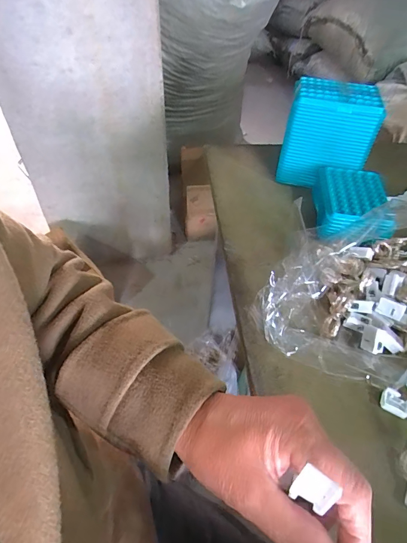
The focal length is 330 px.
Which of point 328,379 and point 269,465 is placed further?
point 328,379

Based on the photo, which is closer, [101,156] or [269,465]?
[269,465]

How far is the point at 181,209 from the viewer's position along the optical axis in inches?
64.37

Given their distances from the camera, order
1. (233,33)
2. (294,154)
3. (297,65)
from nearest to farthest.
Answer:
(294,154) < (233,33) < (297,65)

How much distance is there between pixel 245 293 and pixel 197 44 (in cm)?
95.2

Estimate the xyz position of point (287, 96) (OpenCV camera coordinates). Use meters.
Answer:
(0.639, -1.326, 2.545)

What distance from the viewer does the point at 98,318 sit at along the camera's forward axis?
0.27 m

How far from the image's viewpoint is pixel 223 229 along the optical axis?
487 mm

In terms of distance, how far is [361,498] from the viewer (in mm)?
169

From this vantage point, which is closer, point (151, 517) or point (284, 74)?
point (151, 517)

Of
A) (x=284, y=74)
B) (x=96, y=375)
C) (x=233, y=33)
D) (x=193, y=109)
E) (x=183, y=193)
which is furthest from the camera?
(x=284, y=74)

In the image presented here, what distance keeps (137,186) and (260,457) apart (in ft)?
3.38

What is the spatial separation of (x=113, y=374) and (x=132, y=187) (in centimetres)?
95.4

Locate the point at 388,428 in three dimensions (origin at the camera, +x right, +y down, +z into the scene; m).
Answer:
(0.180, 0.153, 0.326)

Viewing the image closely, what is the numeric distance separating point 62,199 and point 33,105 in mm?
282

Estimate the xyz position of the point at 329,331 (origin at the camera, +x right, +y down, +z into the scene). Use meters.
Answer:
(0.138, 0.066, 0.366)

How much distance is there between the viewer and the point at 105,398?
0.24m

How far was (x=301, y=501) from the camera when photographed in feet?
0.60

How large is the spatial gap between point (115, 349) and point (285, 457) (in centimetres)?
13.4

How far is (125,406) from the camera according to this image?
0.764 feet

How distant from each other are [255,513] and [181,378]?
0.09 metres

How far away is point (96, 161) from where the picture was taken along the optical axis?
3.317 feet

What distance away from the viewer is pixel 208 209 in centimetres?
126.6
